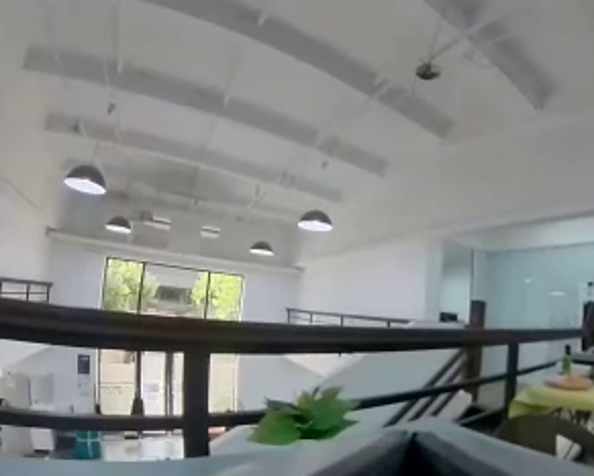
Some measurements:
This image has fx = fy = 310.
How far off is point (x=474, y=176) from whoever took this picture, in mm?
Approximately 3561mm.
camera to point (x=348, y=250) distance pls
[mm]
Maybe 5700mm.
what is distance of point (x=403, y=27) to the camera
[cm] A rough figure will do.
It's 262cm away.
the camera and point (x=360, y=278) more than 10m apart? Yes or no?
No
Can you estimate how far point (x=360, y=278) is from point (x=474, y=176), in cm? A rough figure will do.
Somewhere around 259cm.
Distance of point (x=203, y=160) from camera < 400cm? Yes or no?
No
